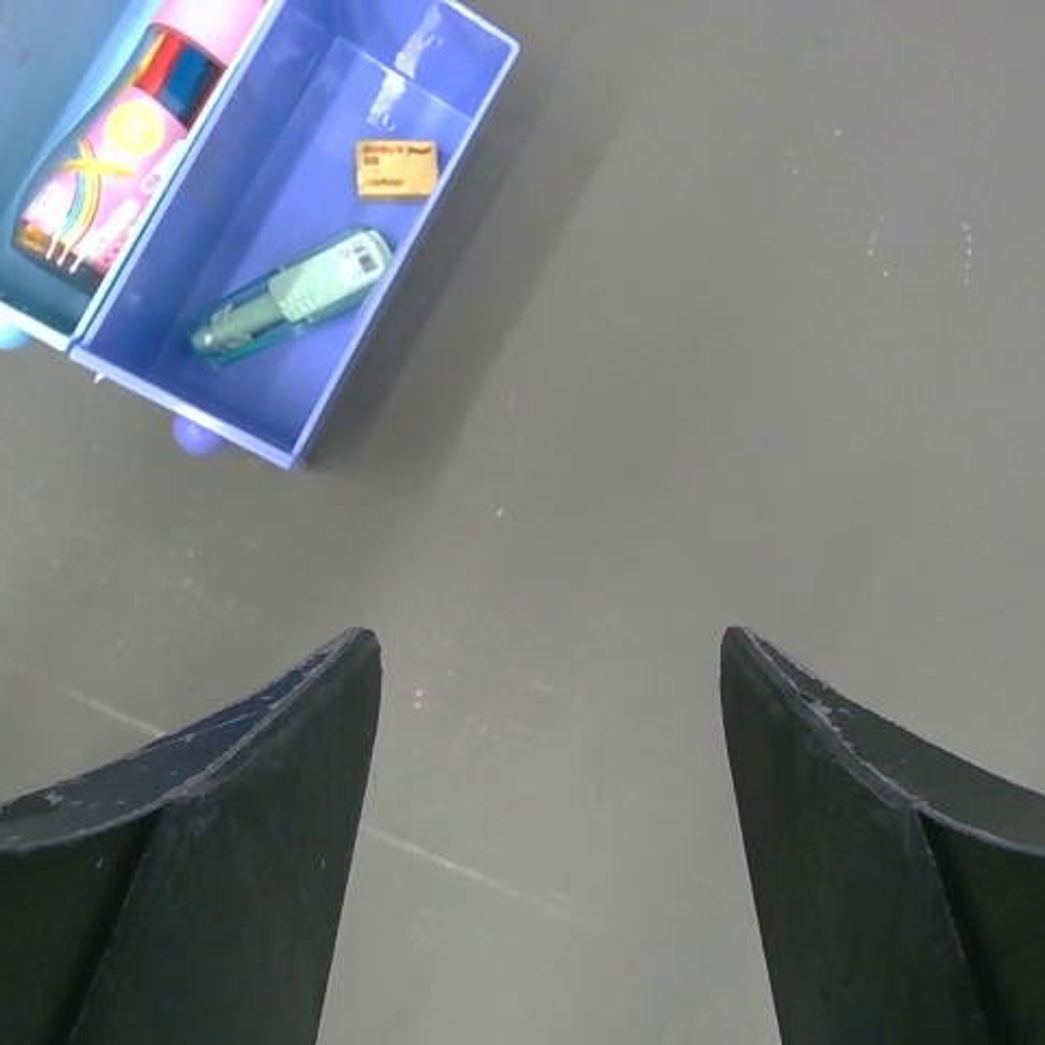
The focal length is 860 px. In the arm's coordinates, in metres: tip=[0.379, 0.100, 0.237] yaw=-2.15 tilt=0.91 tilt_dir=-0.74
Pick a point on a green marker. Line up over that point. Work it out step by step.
Green marker: pixel (301, 294)
Where the gripper would land: (452, 587)
Gap right in the picture ≈ -0.062 m
Gap up in the picture ≈ 0.116 m
Picture right, in the arm's axes = (cos(yaw), sin(yaw)) = (cos(-2.15), sin(-2.15)) = (-0.547, -0.837)
Picture up, in the arm's axes = (-sin(yaw), cos(yaw)) = (0.837, -0.547)
Move = gap right × picture right + gap up × picture up = -0.062 × (-0.547, -0.837) + 0.116 × (0.837, -0.547) = (0.131, -0.012) m
Target = tip + move = (0.379, 0.100) + (0.131, -0.012) = (0.510, 0.088) m
Length of the move = √(0.131² + (-0.012)²) = 0.132 m
Lined up to begin with (within 0.02 m)? 0.132 ≥ 0.02, so no
